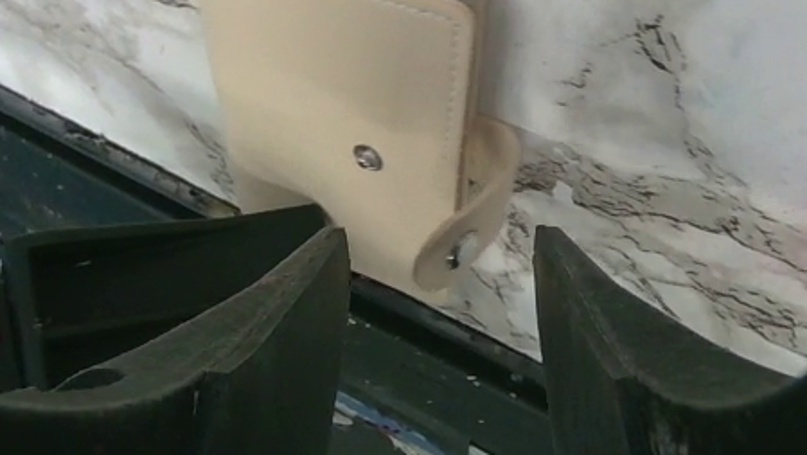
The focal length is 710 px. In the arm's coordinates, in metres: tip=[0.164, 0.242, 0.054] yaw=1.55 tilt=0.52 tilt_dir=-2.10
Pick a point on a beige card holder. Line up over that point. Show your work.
Beige card holder: at (345, 76)
Going straight down, the gripper lands at: (514, 142)
Offset right in the image ≈ -0.038 m
Offset up in the image ≈ 0.017 m
Image right, in the arm's axes = (cos(yaw), sin(yaw)) = (cos(1.55), sin(1.55)) = (0.021, 1.000)
Image up, in the arm's axes = (-sin(yaw), cos(yaw)) = (-1.000, 0.021)
Move = offset right × image right + offset up × image up = -0.038 × (0.021, 1.000) + 0.017 × (-1.000, 0.021) = (-0.018, -0.038) m
Target = tip + move = (0.164, 0.242) + (-0.018, -0.038) = (0.146, 0.204) m
Distance to move = √((-0.018)² + (-0.038)²) = 0.042 m
Lined up to begin with (within 0.02 m)? 0.042 ≥ 0.02, so no
